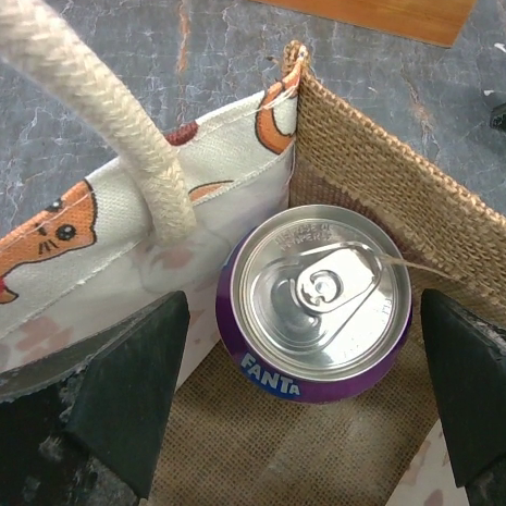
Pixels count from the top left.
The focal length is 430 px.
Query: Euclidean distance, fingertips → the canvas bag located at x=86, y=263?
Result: About 2.8 inches.
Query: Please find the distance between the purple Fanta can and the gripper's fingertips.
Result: Close to 1.0 inches.
